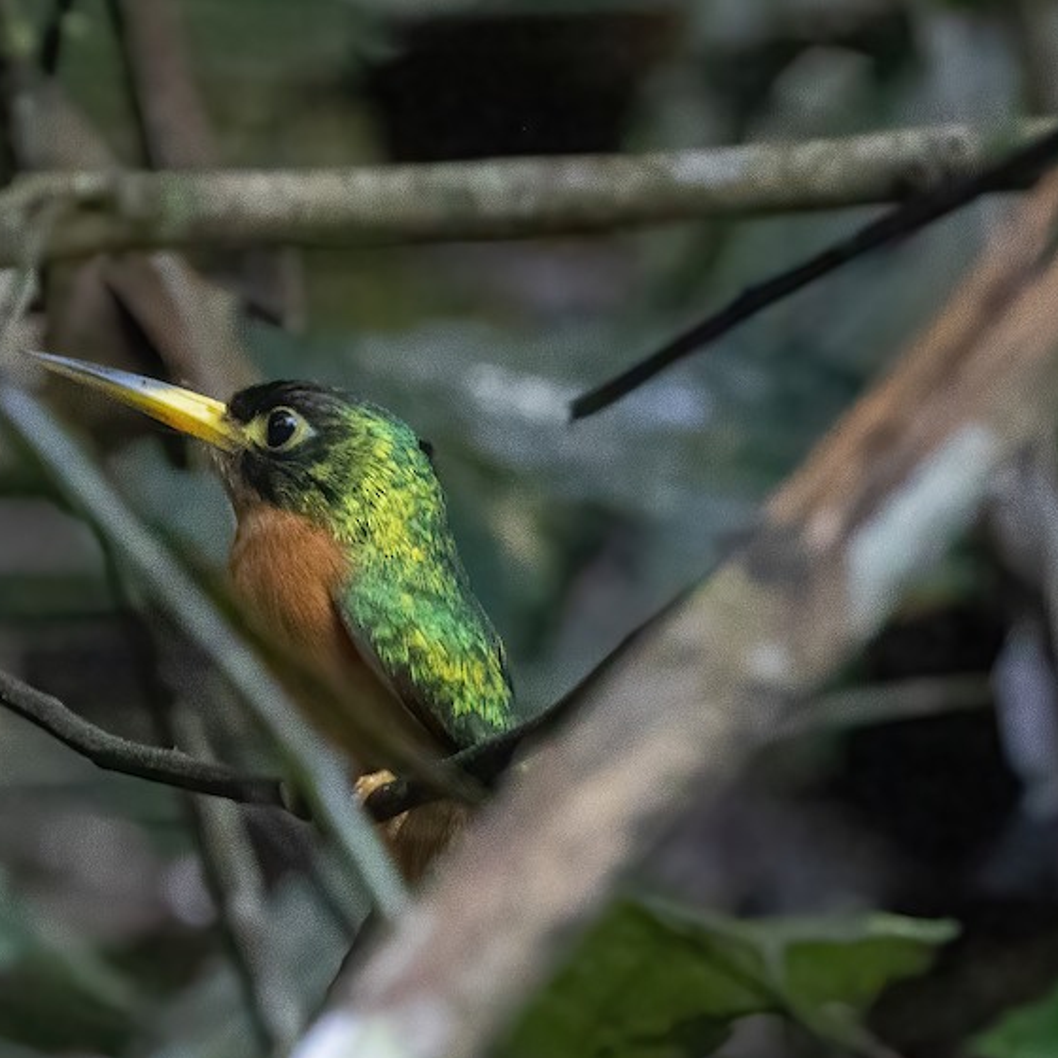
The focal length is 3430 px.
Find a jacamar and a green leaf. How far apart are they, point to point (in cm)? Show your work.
Jacamar: pixel (346, 571), depth ~ 78.7 cm
Green leaf: pixel (682, 1000), depth ~ 63.4 cm
Difference in the image plane ~ 9.8 cm
Depth difference = 78.7 - 63.4 = 15.3 cm
Straight-line distance = sqrt(difference in the image plane**2 + depth difference**2) = sqrt(9.8**2 + 15.3**2) = 18.2 cm
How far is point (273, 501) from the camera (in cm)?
80.2
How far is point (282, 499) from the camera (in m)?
0.805
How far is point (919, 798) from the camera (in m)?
0.936
